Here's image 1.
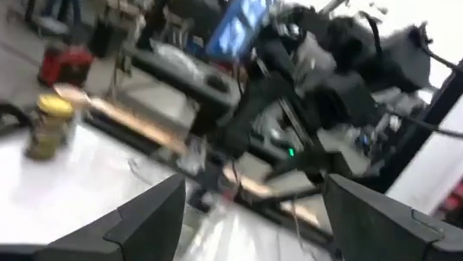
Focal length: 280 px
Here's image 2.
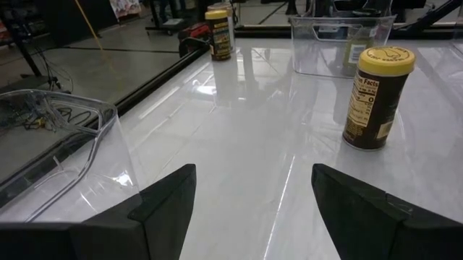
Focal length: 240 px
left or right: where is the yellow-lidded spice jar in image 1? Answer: left
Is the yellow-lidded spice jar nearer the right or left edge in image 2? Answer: right
